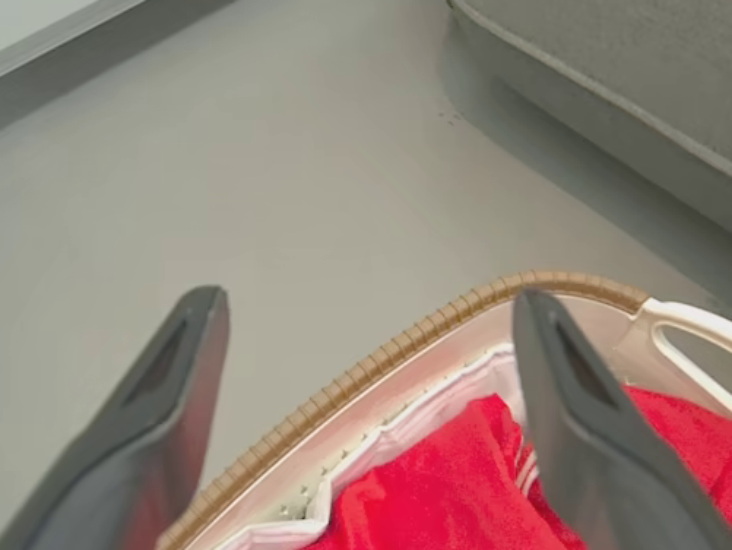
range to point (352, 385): 31.1 cm
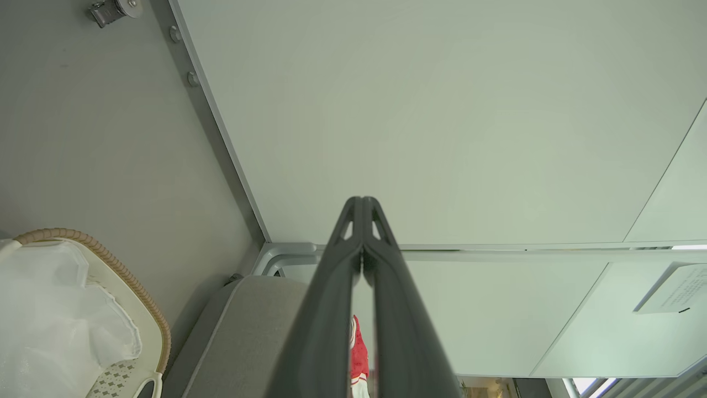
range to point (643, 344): 106.3 cm
